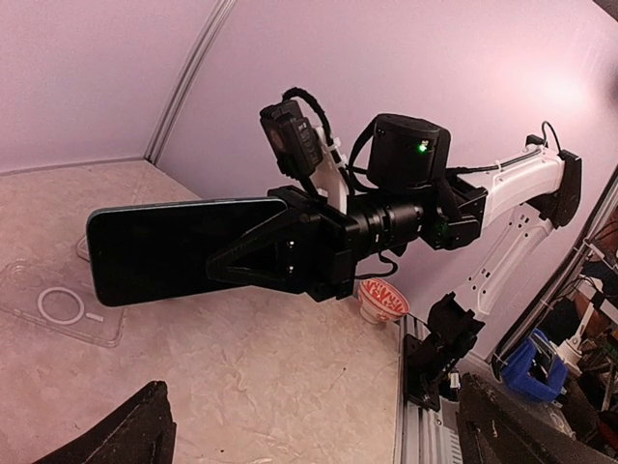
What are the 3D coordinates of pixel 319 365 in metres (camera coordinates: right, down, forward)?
(0.012, 0.185, 0.451)

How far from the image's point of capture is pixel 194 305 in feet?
1.396

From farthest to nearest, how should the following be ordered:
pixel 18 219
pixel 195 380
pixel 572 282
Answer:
1. pixel 572 282
2. pixel 18 219
3. pixel 195 380

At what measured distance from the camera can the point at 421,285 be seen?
735 mm

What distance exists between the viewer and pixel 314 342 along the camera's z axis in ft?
1.618

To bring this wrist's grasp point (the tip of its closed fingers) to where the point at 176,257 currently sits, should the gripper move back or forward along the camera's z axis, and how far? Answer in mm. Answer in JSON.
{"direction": "forward", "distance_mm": 129}

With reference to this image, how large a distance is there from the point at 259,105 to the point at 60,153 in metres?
0.448

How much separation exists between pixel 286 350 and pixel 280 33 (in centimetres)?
66.3

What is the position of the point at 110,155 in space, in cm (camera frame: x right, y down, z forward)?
(-46.0, -17.8, 68.0)

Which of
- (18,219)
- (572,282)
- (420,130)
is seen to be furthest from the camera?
(572,282)

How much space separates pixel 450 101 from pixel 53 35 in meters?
0.752

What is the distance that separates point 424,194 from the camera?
297mm

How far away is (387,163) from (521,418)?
9.88 inches

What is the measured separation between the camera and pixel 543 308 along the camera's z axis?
66.6cm

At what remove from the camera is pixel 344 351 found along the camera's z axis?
0.512 metres

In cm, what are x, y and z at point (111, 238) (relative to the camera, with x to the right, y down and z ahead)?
(-12.7, 0.4, 19.3)

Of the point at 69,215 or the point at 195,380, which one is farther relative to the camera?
the point at 69,215

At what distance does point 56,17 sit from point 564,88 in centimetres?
98.1

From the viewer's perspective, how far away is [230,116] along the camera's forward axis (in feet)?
2.502

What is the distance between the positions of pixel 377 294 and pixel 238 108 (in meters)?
0.519

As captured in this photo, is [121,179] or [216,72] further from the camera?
[216,72]

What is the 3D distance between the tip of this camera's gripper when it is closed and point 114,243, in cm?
16.8

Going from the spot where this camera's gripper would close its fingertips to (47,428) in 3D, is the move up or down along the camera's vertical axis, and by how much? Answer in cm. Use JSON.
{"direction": "down", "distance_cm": 10.5}

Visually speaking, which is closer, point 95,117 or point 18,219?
point 18,219

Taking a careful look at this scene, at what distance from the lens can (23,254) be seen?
30.9 centimetres

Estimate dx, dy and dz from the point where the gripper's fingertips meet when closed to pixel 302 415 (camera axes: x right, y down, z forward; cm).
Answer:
(-1.0, 15.9, 26.0)

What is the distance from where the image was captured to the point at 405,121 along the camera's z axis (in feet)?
0.934
